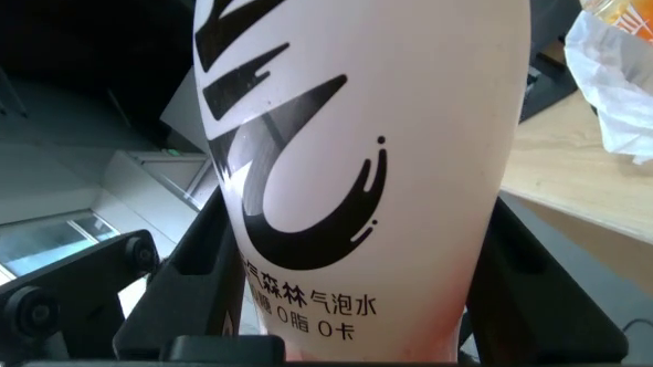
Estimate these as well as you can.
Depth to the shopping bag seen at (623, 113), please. Estimated at 0.47 metres.
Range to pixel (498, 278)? Its depth is about 0.08 metres.
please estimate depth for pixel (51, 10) About 2.91 metres.
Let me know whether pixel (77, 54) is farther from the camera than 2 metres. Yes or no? Yes
